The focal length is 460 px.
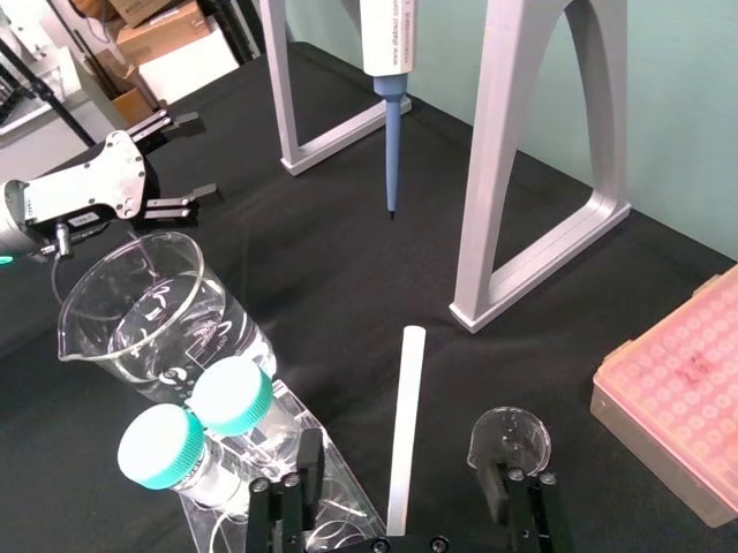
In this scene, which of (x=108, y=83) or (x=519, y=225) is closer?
(x=519, y=225)

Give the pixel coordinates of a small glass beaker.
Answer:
(507,440)

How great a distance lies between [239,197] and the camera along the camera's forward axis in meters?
0.503

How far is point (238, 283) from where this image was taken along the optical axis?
41.9 centimetres

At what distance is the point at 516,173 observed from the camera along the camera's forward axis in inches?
16.53

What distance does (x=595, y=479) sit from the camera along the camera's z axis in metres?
0.252

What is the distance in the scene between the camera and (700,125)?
21.92 inches

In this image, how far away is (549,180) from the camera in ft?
1.326

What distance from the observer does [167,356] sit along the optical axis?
25.8cm

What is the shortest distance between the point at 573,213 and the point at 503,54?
210mm

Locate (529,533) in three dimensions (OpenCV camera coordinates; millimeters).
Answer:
(47, 76, 136)

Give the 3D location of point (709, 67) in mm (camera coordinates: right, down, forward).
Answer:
(380, -245, 509)

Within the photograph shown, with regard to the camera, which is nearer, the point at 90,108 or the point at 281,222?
the point at 281,222

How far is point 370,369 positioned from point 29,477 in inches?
10.92

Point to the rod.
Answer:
(406,421)

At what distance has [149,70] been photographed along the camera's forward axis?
1.456 m

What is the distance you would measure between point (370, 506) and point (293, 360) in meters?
0.126

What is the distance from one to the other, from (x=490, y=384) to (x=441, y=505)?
0.083m

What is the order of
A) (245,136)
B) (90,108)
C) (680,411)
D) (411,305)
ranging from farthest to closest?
(90,108), (245,136), (411,305), (680,411)
